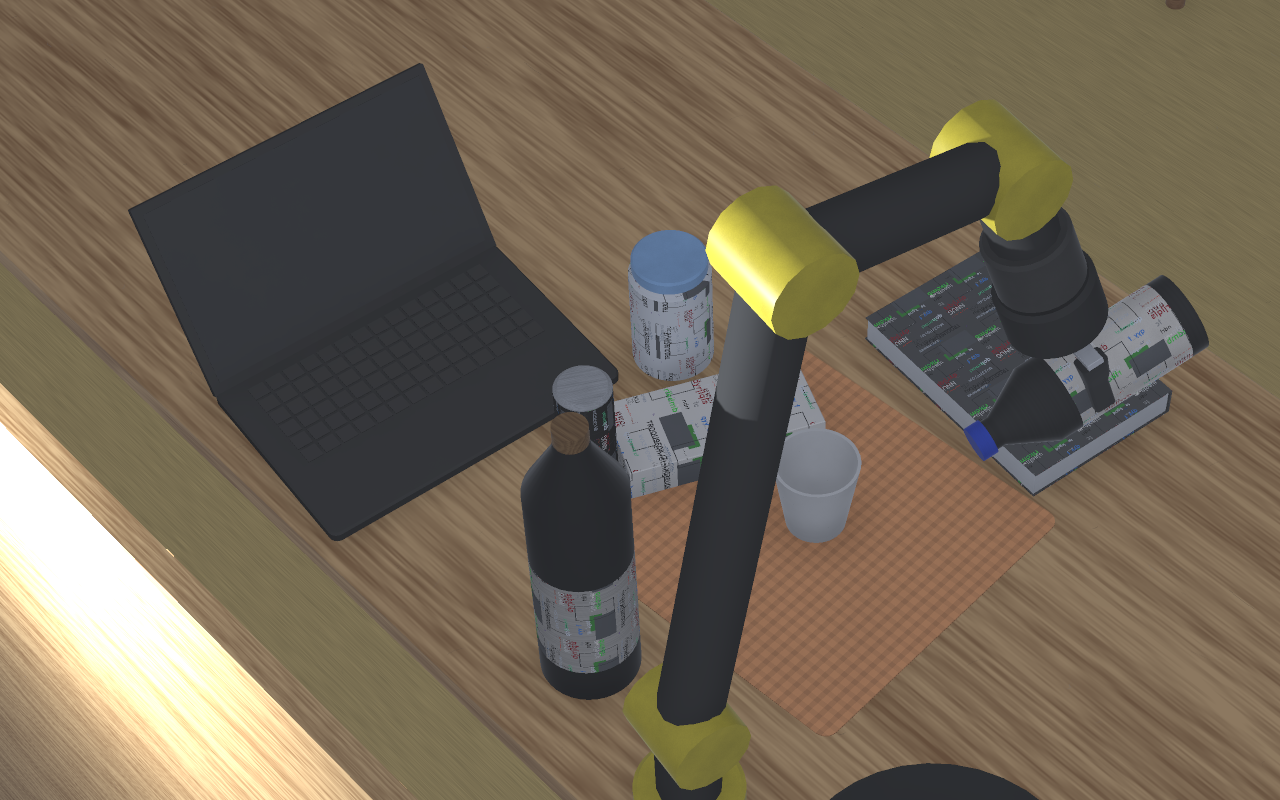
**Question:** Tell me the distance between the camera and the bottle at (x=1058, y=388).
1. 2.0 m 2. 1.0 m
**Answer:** 1

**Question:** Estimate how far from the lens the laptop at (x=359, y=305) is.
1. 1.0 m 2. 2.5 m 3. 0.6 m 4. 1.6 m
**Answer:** 2

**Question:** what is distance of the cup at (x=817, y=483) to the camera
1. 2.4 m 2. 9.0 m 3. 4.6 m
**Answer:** 1

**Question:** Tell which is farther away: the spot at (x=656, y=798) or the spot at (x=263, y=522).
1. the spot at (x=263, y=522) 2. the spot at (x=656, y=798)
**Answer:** 1

